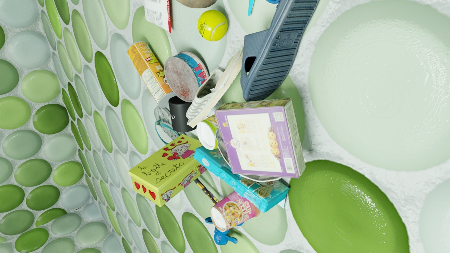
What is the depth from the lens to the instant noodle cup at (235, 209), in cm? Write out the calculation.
Opposite edges: (213, 223), (253, 204)
Real size across the line of sight: about 12.0 cm
Apparent size = sqrt((253 - 213)^2 + (223 - 204)^2) = 44 px
Focal length: about 320 px
Depth = focal length * real size / apparent size = 320 * 12.0 / 44 = 87.3 cm
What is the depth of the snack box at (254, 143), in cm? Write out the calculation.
Opposite edges: (221, 137), (299, 137)
Real size across the line of sight: about 14.8 cm
Apparent size = 299 - 221 = 78 px
Depth = focal length * real size / apparent size = 320 * 14.8 / 78 = 60.7 cm
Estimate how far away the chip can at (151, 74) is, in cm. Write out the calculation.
Opposite edges: (132, 44), (168, 106)
Real size across the line of sight: about 22.5 cm
Apparent size = sqrt((168 - 132)^2 + (106 - 44)^2) = 72 px
Depth = focal length * real size / apparent size = 320 * 22.5 / 72 = 100.0 cm
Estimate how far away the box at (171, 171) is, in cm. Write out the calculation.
Opposite edges: (134, 190), (201, 144)
Real size across the line of sight: about 23.4 cm
Apparent size = sqrt((201 - 134)^2 + (190 - 144)^2) = 81 px
Depth = focal length * real size / apparent size = 320 * 23.4 / 81 = 92.4 cm
